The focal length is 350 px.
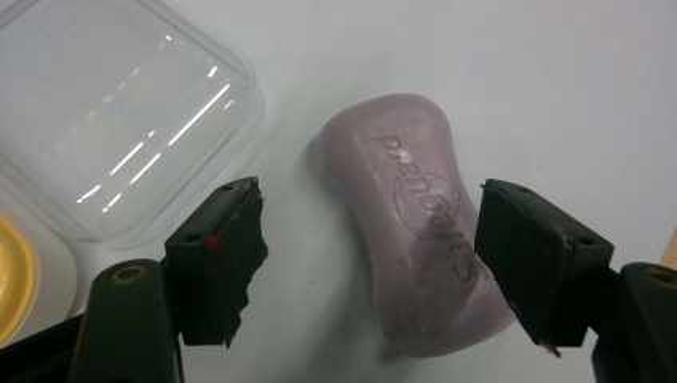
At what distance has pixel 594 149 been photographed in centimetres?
15.2

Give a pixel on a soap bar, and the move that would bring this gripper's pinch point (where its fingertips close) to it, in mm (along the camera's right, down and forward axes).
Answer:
[423,232], offset (17, 11, -2)

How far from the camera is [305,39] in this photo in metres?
0.166

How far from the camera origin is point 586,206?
0.145m

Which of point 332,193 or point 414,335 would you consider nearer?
point 414,335

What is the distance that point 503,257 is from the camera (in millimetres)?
82

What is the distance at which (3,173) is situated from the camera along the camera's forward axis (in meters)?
0.146

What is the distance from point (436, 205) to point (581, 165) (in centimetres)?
8.6

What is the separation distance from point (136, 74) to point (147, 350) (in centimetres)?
15.0

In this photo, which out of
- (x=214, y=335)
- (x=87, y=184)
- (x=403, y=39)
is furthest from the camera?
(x=403, y=39)

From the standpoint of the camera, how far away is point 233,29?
167mm

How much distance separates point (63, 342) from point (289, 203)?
0.092 meters

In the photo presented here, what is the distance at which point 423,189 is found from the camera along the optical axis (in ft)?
0.372

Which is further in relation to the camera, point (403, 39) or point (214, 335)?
point (403, 39)

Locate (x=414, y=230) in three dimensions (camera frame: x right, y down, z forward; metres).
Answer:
(0.024, 0.012, 0.110)

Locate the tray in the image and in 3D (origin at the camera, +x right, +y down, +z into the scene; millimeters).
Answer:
(13, 276), at (-96, 25, 102)

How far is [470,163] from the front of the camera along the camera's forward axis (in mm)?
151

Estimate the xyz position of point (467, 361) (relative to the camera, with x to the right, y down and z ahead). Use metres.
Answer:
(0.048, 0.064, 0.129)

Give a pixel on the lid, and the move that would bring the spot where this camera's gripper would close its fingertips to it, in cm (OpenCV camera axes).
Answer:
[112, 112], offset (-11.1, -3.7, 4.2)

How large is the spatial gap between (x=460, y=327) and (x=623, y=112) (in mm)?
132
